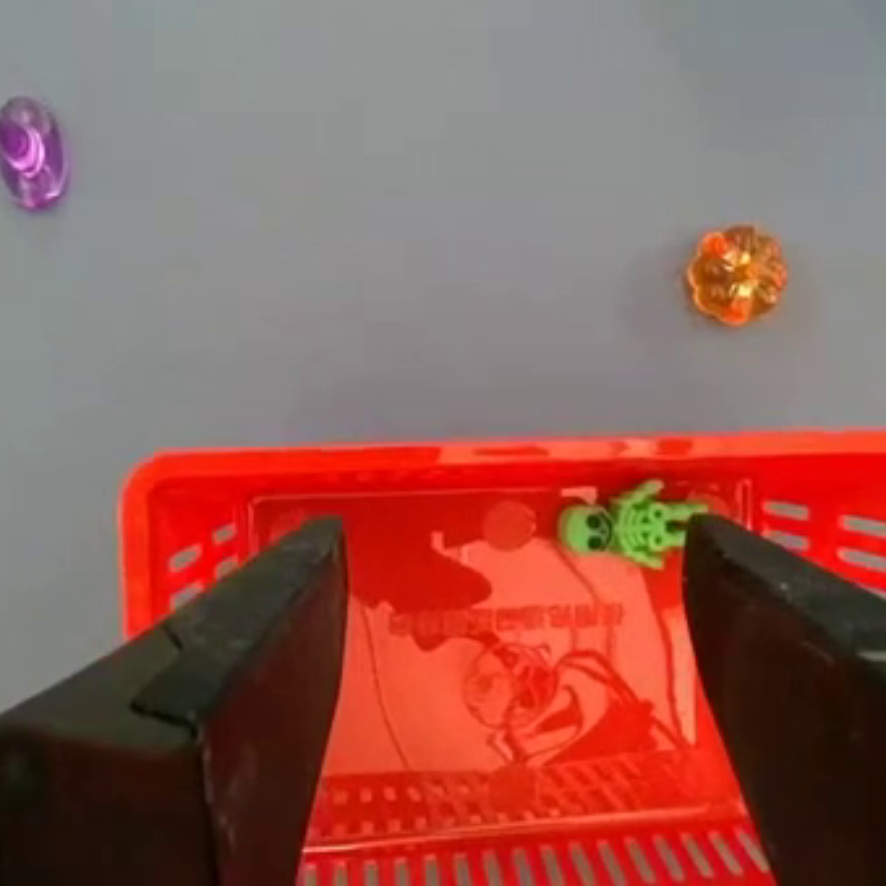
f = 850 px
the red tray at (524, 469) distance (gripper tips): 2.1 in
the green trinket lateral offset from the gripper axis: Right: 1.3 in
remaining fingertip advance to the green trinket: 3.1 in
